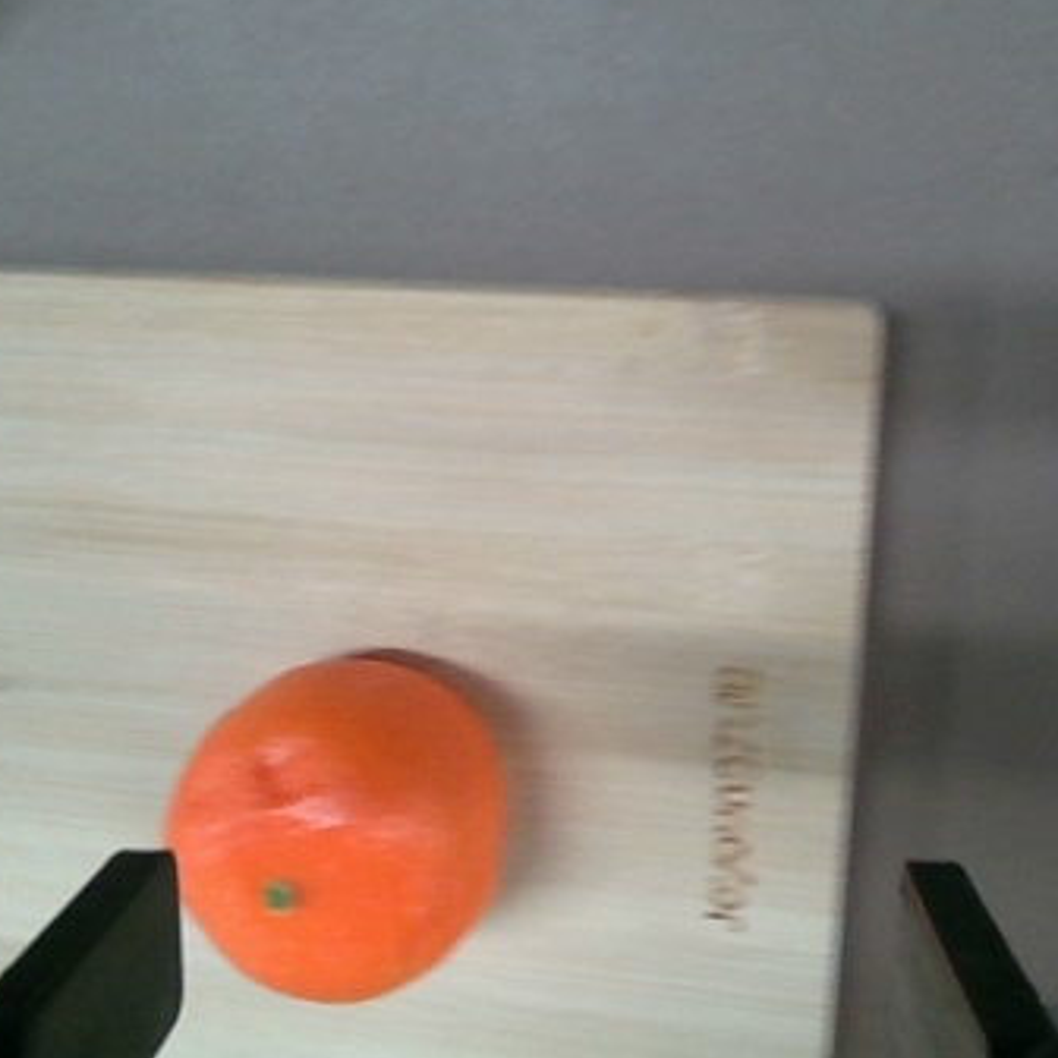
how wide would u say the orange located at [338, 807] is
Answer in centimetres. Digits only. 7.4
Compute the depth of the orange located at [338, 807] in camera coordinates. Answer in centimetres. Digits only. 25.2
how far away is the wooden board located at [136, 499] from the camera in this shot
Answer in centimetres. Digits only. 30.2
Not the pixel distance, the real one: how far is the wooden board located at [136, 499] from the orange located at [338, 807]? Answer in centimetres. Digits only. 10.1
